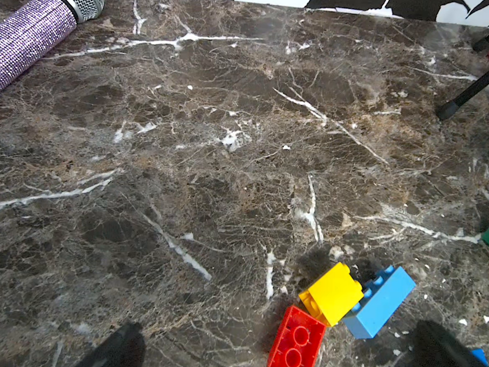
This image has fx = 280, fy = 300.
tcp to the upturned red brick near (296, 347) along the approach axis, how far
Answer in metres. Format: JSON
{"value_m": 0.078}
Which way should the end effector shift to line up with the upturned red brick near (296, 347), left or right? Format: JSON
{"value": "right"}
